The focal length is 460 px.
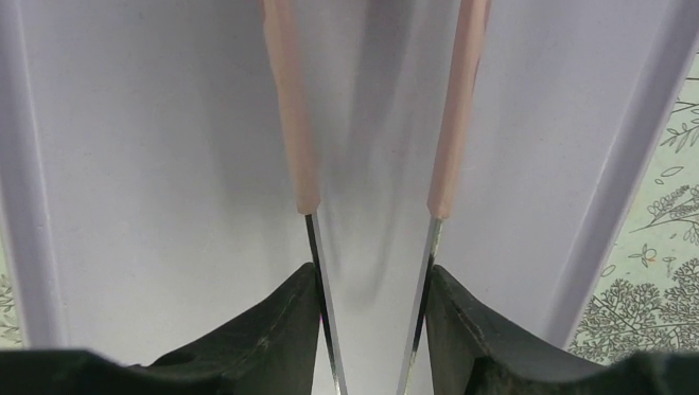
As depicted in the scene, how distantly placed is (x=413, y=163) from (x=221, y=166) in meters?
0.069

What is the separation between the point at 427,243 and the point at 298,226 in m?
0.051

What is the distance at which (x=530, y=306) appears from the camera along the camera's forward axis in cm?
19.9

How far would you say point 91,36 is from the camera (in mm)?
147

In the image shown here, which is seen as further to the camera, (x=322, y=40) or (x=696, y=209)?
(x=696, y=209)

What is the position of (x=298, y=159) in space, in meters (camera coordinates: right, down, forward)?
(-0.018, -0.013, 0.164)

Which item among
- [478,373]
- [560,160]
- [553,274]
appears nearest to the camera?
[478,373]

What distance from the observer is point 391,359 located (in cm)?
20.7

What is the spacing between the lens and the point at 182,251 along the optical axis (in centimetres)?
17.8

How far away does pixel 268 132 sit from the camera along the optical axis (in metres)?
0.162

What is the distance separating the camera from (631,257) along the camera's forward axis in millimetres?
197

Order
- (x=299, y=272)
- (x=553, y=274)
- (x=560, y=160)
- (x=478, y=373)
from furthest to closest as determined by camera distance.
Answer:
(x=553, y=274) → (x=560, y=160) → (x=299, y=272) → (x=478, y=373)

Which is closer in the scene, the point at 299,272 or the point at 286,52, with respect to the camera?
the point at 299,272

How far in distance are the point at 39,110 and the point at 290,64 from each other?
0.270 feet

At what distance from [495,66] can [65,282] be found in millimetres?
178

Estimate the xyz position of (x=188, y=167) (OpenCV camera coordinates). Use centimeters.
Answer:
(-5.6, -1.0, 16.5)

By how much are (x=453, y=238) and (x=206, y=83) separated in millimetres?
108

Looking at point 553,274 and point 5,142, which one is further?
point 553,274

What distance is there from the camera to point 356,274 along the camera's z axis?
187 mm

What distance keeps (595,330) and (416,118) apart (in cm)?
14.2

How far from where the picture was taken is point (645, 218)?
18.9cm

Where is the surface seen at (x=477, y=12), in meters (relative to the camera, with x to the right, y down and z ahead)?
(0.041, -0.059, 0.147)

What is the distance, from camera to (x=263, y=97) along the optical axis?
15.7 centimetres
